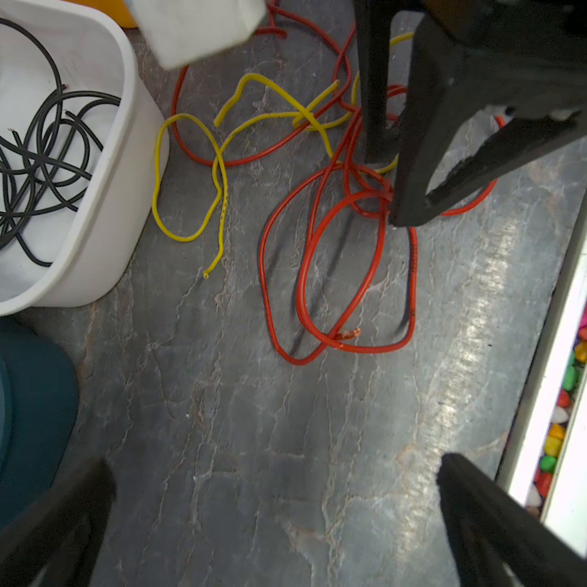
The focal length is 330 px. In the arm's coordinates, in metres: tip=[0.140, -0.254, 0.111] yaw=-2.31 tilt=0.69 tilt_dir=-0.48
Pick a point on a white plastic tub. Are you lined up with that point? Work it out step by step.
White plastic tub: at (118, 213)
Spot straight below the gripper: (300, 417)
Offset right in the picture ≈ -0.096 m
Offset up in the picture ≈ 0.108 m
Picture right, in the arm's axes = (cos(yaw), sin(yaw)) = (cos(-2.31), sin(-2.31)) = (-0.674, -0.739)
Picture up, in the arm's axes = (-sin(yaw), cos(yaw)) = (0.739, -0.674)
Move = offset right * picture right + offset up * picture up = -0.096 * (-0.674, -0.739) + 0.108 * (0.739, -0.674) = (0.145, -0.002) m
Target = tip + move = (0.140, -0.254) + (0.145, -0.002) = (0.285, -0.256) m
Length of the move = sqrt(0.145^2 + (-0.002)^2) = 0.145 m
Lined up (within 0.02 m)? 0.145 >= 0.02, so no
